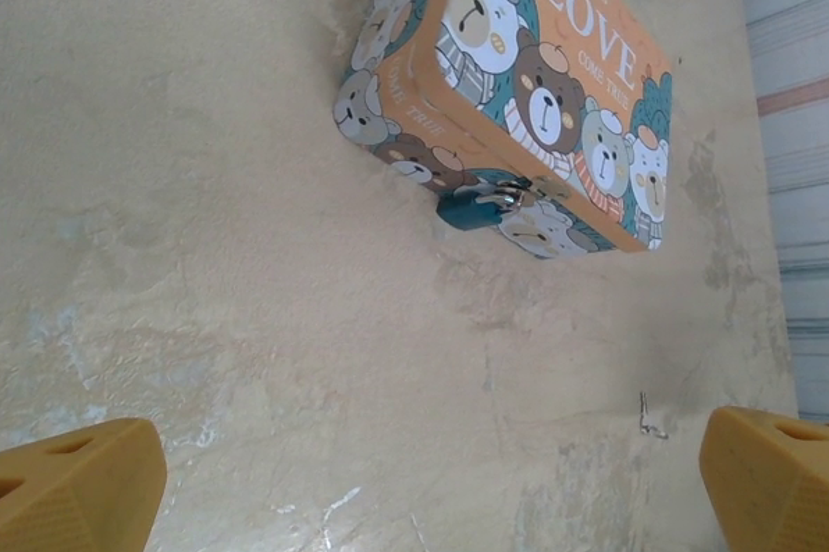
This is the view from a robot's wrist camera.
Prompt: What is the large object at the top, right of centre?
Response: It is a box decorated with cartoon bears.

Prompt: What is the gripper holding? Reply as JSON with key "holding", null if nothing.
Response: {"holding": null}

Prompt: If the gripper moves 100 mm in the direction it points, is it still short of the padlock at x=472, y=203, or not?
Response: yes

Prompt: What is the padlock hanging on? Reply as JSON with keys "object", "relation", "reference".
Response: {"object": "padlock", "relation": "on", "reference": "bear-patterned box"}

